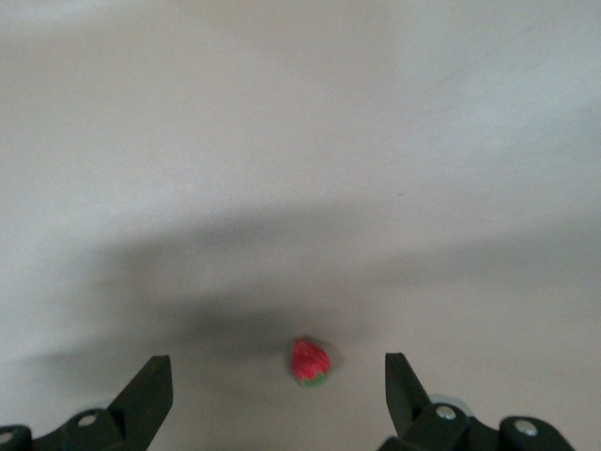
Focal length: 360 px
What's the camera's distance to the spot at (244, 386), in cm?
~32.5 cm
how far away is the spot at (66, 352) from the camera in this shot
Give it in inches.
~13.8 in
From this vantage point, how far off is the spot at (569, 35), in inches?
~9.6 in
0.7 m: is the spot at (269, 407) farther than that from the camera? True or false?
false
